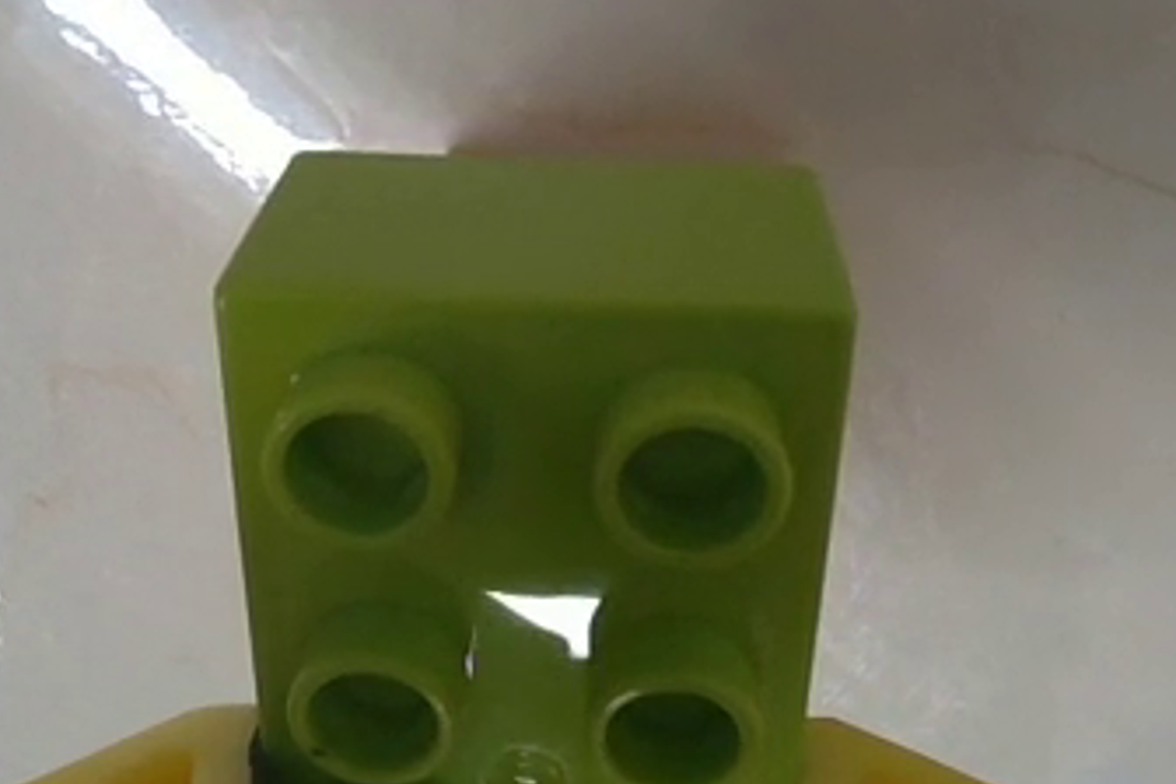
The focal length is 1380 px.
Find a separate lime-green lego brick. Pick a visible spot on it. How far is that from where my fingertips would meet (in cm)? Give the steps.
Where the fingertips would meet: at (527, 782), depth ≈ 9.4 cm
Separate lime-green lego brick: at (540, 393), depth ≈ 7.3 cm
Forward = object depth - fingertip depth = 7.3 - 9.4 = -2.1 cm
Right of the fingertips ≈ 0.0 cm
Down from the fingertips ≈ -2.8 cm
Straight-line distance = sqrt(forward^2 + right^2 + down^2) = sqrt((-2.1)^2 + 0.0^2 + (-2.8)^2) = 3.5 cm
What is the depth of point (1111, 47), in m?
0.112
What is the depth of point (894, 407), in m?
0.130
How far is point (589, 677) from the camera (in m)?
0.078
